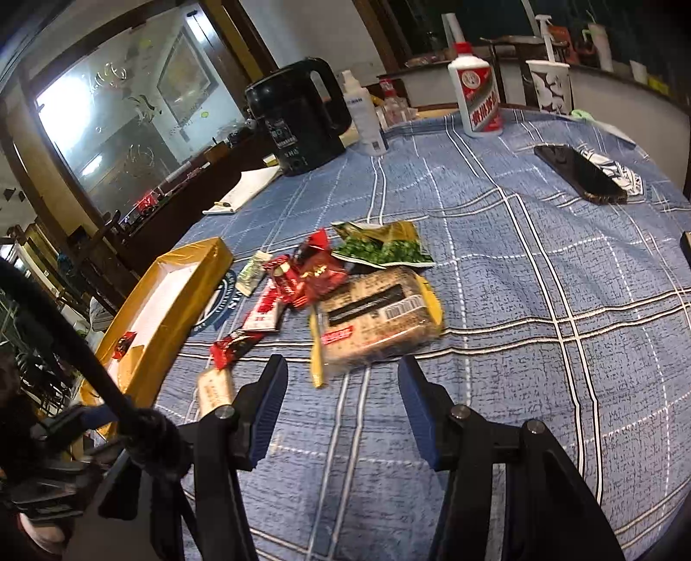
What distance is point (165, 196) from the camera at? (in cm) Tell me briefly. From where the picture was taken, point (165, 196) is about 121.3 cm away.
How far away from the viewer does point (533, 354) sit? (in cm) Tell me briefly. The range from the camera to point (533, 354) is 13.2 cm.
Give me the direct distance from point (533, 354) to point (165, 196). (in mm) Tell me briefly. The segment joining point (533, 354) and point (165, 196) has a length of 1677 mm.
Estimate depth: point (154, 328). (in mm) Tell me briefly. The depth of point (154, 328) is 336 mm.
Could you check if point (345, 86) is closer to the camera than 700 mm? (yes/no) Yes.
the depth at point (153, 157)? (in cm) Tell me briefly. The z-distance from the camera to point (153, 157) is 113.2 cm.
